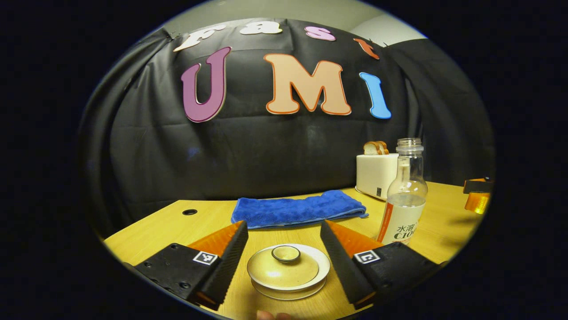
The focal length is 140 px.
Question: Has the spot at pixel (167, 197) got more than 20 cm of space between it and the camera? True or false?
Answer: True.

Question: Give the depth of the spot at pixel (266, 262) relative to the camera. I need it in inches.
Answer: 4.3 in, roughly.

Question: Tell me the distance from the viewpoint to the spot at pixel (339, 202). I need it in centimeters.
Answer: Estimated at 33.9 cm.

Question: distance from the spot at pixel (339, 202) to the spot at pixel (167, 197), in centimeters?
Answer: Approximately 64.8 cm.

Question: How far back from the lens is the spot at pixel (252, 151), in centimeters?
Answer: Its depth is about 47.3 cm.

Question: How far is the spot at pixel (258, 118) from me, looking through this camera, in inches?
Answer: 17.8 in.

